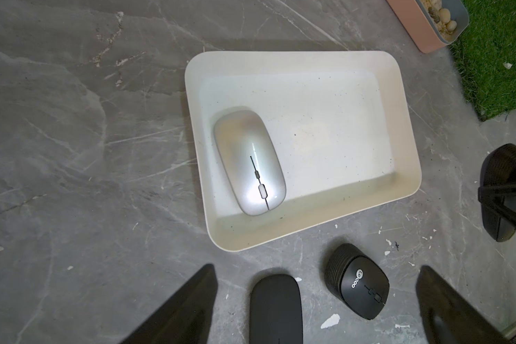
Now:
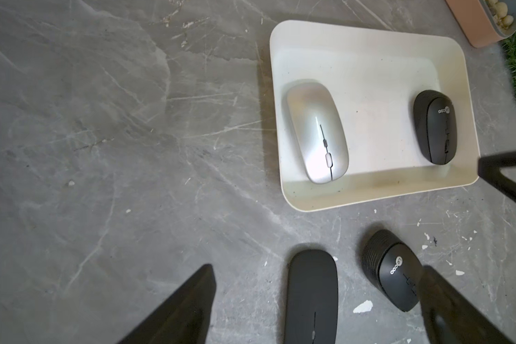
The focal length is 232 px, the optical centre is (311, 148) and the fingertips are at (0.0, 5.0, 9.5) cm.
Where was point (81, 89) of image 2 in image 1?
[3, 145]
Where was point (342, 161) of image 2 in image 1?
[278, 189]
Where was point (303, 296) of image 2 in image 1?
[267, 323]
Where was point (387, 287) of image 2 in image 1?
[350, 300]
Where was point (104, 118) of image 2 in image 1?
[33, 173]
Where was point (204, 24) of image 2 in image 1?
[140, 59]
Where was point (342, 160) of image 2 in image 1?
[279, 188]
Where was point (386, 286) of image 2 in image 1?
[348, 300]
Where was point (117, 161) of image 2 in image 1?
[53, 217]
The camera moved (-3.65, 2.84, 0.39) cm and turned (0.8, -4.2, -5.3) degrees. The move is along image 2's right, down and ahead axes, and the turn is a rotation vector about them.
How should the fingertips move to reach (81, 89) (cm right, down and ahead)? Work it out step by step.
In image 1: (3, 145)
Lens distortion: small
Without the rotation = (3, 145) rotated by (-0.8, 4.2, 5.3) degrees = (47, 123)
Shift in x = 47 - 81 = -34 px
Pixels from centre = 47 - 311 = -264 px
Depth = (focal length * move right - pixels from centre * move ahead) / shift = (232 * (-3.65) - (-264) * 0.39) / (-34) = (-846.8 - (-102.96)) / (-34) = -743.84 / (-34) = 21.9 cm
Right of the camera ≈ -21.8 cm
Down from the camera ≈ -5.3 cm
Offset = (right, down, depth) - fingertips = (-21.8, -5.3, 21.9) - (0.0, 5.0, 9.5) = (-21.8, -10.3, 12.4) cm
Between the fingers? no
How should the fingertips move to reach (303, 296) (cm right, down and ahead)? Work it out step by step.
In image 1: (267, 323)
Lens distortion: small
Without the rotation = (267, 323) rotated by (-0.8, 4.2, 5.3) degrees = (268, 322)
Shift in x = 268 - 303 = -35 px
Pixels from centre = 268 - 311 = -43 px
Depth = (focal length * move right - pixels from centre * move ahead) / shift = (232 * (-3.65) - (-43) * 0.39) / (-35) = (-846.8 - (-16.77)) / (-35) = -830.03 / (-35) = 23.7 cm
Right of the camera ≈ -0.8 cm
Down from the camera ≈ 14.1 cm
Offset = (right, down, depth) - fingertips = (-0.8, 14.1, 23.7) - (0.0, 5.0, 9.5) = (-0.8, 9.1, 14.2) cm
Between the fingers? no
